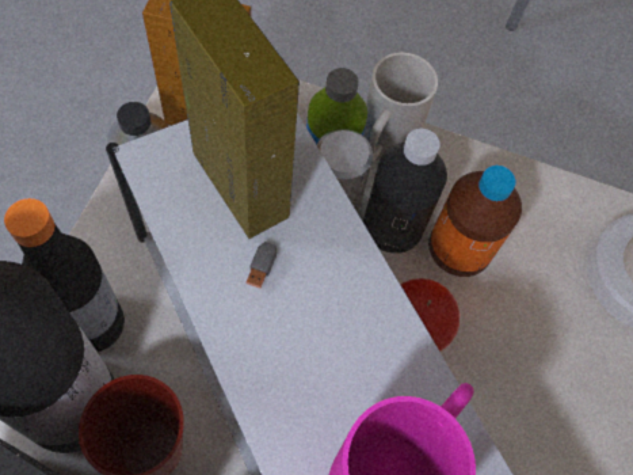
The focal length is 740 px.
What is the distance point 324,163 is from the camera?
24.38 inches

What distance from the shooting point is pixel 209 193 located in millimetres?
600

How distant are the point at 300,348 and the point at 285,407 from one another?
45 mm

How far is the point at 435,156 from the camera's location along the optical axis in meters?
0.653

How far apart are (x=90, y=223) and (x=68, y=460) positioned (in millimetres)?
237

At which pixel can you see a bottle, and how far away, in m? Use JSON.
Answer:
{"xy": [8, 346], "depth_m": 0.457}

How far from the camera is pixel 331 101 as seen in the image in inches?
27.20

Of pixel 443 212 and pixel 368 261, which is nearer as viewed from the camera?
pixel 368 261

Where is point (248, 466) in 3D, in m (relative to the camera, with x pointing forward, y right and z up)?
(0.675, -0.061, -0.205)

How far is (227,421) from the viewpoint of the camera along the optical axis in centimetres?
69.0

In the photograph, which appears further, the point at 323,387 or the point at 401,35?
the point at 401,35

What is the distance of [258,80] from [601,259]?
1.560ft

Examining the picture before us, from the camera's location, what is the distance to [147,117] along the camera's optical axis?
2.259ft

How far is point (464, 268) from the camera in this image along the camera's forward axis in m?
0.754

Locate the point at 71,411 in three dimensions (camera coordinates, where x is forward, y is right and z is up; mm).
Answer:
(580, -189, -134)

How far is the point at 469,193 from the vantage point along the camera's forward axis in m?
0.680

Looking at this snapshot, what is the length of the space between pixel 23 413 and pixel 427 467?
0.286 meters

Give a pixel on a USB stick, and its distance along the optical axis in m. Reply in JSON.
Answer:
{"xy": [262, 263], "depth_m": 0.566}

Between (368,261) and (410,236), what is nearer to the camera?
(368,261)

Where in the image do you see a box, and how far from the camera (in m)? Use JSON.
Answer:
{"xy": [237, 105], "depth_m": 0.430}
